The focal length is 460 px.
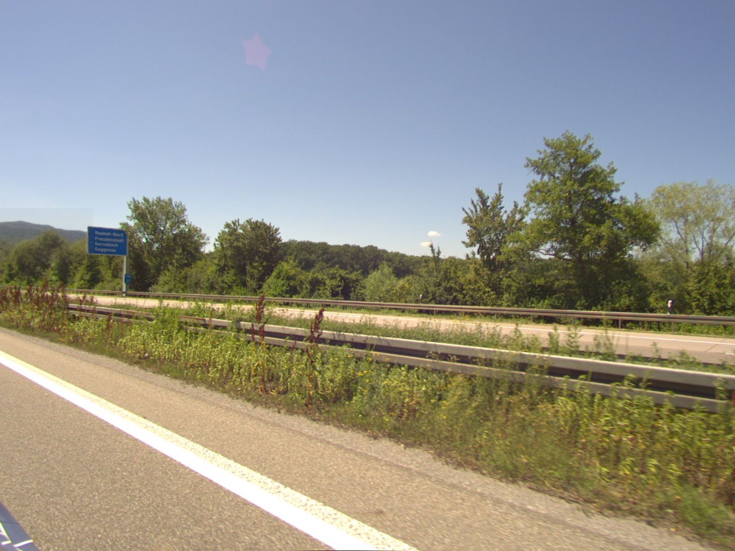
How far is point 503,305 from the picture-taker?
29226 mm

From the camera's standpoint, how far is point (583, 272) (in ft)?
82.4

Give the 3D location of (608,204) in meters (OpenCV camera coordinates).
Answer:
(13.22, -3.83, 25.70)

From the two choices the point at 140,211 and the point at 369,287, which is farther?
the point at 140,211

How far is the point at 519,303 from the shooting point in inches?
1037

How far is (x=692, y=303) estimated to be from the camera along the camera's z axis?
21.7 meters

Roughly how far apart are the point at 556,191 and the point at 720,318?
9026 millimetres

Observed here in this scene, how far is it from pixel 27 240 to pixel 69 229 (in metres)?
4.64

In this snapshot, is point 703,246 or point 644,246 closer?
point 644,246

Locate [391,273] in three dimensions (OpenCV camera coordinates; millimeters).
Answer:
(1923, -118, 37077)

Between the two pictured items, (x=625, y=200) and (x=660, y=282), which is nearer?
(x=660, y=282)

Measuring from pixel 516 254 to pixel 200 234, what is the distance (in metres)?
49.7

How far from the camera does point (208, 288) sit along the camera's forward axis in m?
50.9

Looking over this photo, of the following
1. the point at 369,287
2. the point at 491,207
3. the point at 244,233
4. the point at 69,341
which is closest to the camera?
the point at 69,341

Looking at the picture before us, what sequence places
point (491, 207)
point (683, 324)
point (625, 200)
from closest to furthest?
point (683, 324) → point (625, 200) → point (491, 207)

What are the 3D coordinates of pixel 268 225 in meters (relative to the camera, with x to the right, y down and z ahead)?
(-9.85, -4.82, 45.24)

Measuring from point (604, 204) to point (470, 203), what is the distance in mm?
8656

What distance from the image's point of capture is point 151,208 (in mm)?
61781

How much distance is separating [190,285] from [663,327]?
46396 mm

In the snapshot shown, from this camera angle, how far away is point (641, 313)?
20029mm

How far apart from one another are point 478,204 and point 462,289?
25.2 ft

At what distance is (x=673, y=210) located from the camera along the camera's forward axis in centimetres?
2584

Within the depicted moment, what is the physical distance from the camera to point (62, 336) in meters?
11.6
